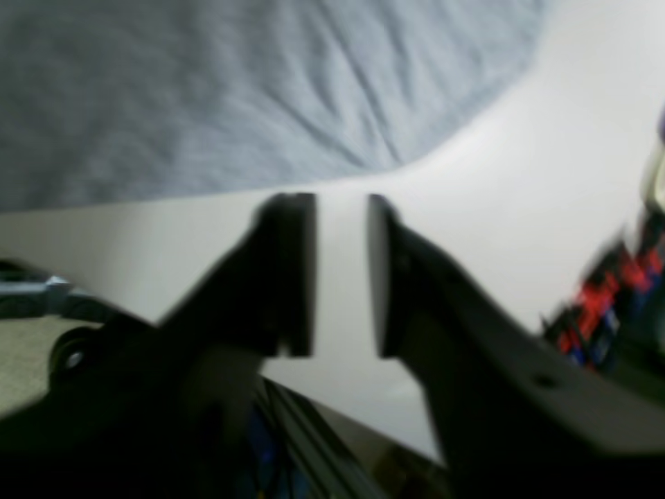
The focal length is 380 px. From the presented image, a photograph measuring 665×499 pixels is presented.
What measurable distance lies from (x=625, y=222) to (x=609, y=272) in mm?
95

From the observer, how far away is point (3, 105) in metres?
0.142

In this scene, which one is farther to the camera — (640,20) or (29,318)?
(29,318)

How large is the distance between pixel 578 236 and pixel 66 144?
55.9 cm

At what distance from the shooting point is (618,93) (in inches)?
17.05

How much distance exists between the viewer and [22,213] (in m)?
0.158

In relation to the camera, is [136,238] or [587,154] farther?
[587,154]

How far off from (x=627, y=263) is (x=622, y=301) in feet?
0.220

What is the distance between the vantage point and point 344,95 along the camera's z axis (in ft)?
0.737

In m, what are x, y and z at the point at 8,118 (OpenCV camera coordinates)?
(-0.122, -0.049, 0.144)

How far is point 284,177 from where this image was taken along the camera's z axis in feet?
0.727

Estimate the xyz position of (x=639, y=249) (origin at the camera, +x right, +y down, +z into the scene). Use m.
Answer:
(0.500, 0.001, 0.604)

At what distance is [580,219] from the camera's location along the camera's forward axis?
19.23 inches

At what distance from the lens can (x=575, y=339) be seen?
0.555 meters

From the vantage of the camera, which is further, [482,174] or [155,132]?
[482,174]

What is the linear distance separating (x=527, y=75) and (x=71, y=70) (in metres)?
0.325

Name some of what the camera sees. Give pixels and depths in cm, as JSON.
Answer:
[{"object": "grey fabric", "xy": [173, 90], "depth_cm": 17.3}]

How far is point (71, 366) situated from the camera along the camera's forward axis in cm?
81.5
